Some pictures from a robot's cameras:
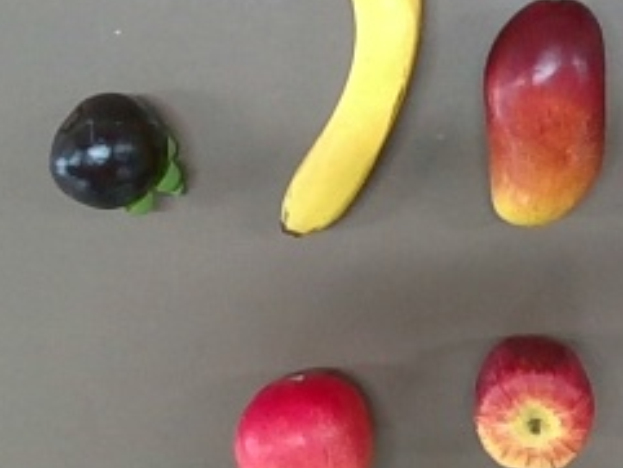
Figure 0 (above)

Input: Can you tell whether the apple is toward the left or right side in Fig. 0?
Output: Right
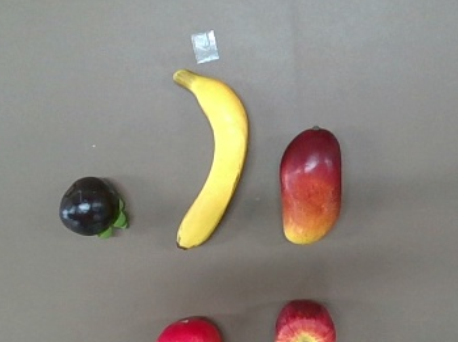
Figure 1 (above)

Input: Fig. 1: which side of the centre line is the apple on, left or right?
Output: Right
